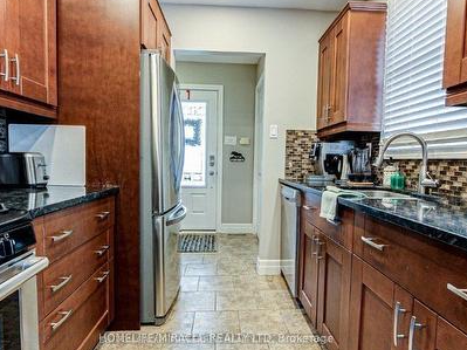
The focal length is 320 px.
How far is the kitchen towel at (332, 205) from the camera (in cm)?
157.1
